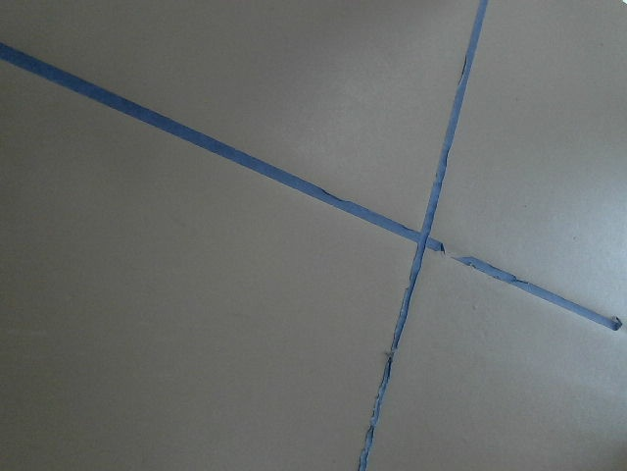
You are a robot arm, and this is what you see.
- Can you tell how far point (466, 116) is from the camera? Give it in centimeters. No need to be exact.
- About 45 cm.
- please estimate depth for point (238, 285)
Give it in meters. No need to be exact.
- About 0.35 m from the camera.
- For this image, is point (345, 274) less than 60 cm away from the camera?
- Yes
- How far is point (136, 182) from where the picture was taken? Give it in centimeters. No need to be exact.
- Somewhere near 32 cm.
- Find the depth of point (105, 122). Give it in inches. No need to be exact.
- About 12 in from the camera.
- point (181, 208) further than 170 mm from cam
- Yes
